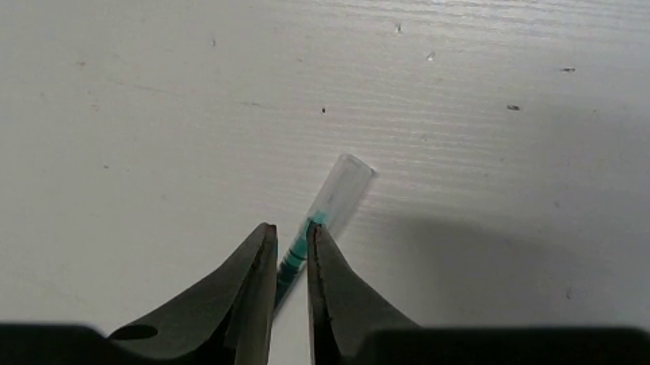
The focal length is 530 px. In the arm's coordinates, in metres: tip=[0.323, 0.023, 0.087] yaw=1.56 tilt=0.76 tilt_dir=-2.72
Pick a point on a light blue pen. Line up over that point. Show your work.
Light blue pen: pixel (345, 186)
Spot straight below the gripper: (367, 183)
Offset right in the picture ≈ -0.009 m
Offset up in the picture ≈ -0.002 m
Picture right, in the arm's axes = (cos(yaw), sin(yaw)) = (cos(1.56), sin(1.56)) = (0.011, 1.000)
Picture up, in the arm's axes = (-sin(yaw), cos(yaw)) = (-1.000, 0.011)
Move = offset right × picture right + offset up × picture up = -0.009 × (0.011, 1.000) + (-0.002) × (-1.000, 0.011) = (0.002, -0.009) m
New position = tip + move = (0.323, 0.023) + (0.002, -0.009) = (0.325, 0.014) m
Length of the move = √(0.002² + (-0.009)²) = 0.009 m
Lined up already (within 0.02 m)? 0.009 < 0.02, so yes
